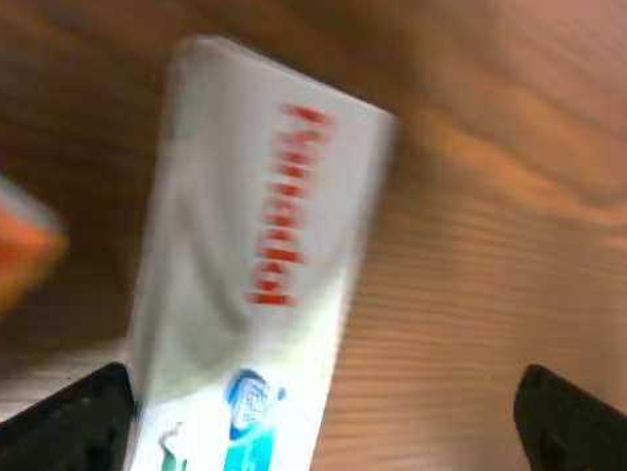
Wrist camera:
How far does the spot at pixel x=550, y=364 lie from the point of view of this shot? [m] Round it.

Roughly 0.21 meters from the viewpoint.

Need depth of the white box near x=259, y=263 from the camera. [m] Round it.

It's about 0.10 meters away.

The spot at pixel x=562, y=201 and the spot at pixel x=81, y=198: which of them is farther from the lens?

That would be the spot at pixel x=562, y=201.

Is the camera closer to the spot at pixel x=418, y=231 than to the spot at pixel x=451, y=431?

yep

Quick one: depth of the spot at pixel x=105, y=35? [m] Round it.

0.10 meters from the camera.

